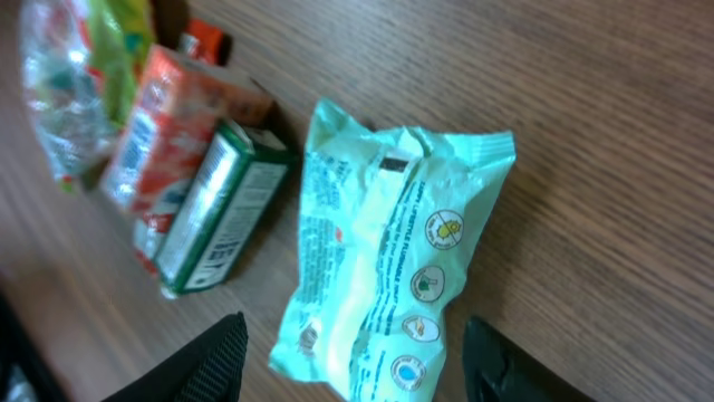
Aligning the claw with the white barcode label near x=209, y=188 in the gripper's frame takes 0.07 m to the left and 0.01 m up.
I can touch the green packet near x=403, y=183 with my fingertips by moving 0.02 m to the right, 0.03 m up and 0.04 m forward.
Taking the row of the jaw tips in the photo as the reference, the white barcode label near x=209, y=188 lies above it.
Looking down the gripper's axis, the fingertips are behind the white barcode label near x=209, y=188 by 0.08 m.
